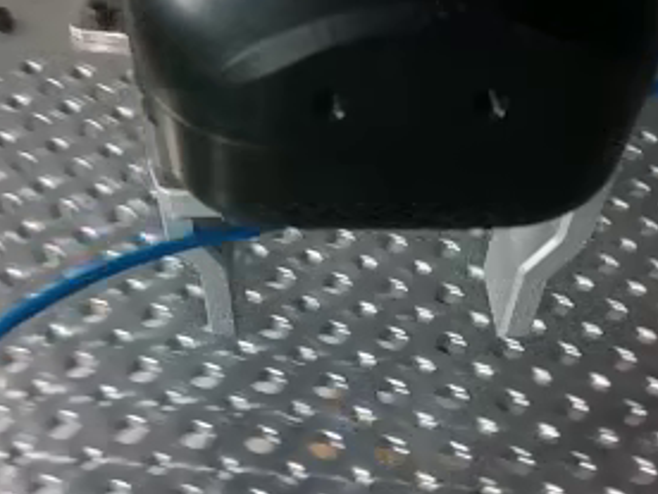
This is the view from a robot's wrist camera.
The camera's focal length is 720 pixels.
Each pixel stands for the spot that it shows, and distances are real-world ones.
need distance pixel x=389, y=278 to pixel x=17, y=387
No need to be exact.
128 millimetres
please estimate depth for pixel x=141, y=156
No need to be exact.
279 millimetres
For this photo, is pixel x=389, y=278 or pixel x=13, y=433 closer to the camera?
pixel x=13, y=433
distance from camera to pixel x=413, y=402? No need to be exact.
233 millimetres
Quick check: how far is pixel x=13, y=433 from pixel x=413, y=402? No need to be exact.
123 millimetres
